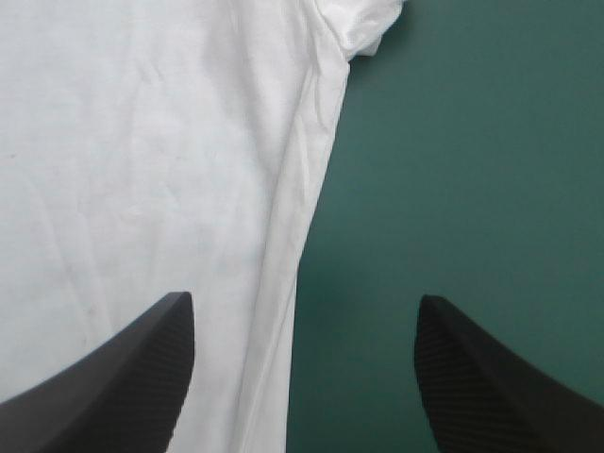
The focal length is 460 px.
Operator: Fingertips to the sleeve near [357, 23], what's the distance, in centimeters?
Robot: ~21.1 cm
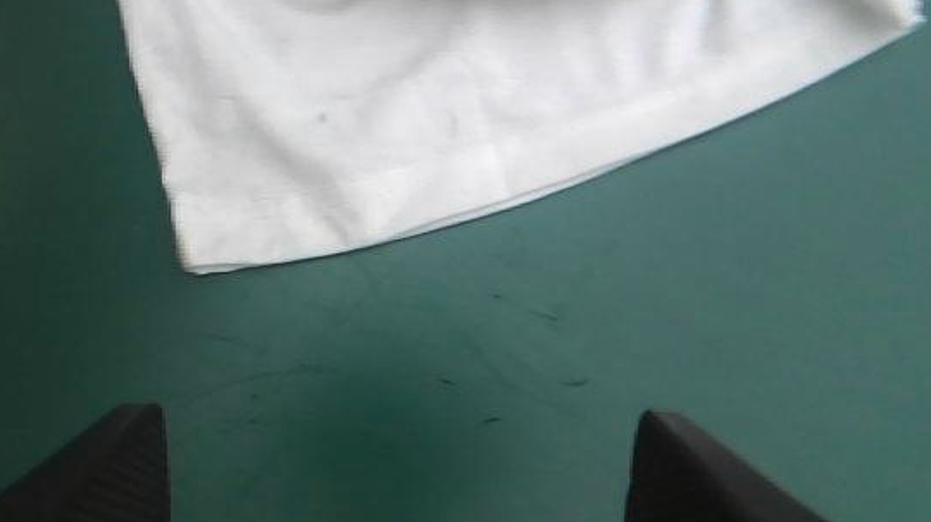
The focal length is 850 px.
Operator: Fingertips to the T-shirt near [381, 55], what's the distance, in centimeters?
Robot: ~19.8 cm
